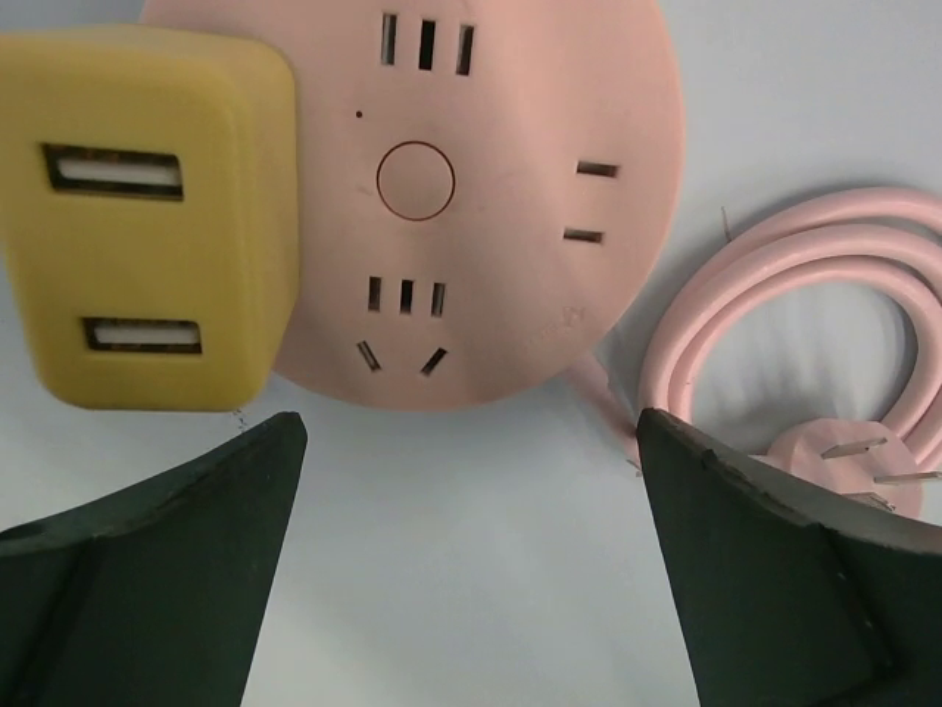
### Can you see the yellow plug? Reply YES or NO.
YES.

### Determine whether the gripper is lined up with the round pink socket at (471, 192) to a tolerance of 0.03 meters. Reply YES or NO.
NO.

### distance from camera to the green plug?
I can't tell, because I don't see any green plug.

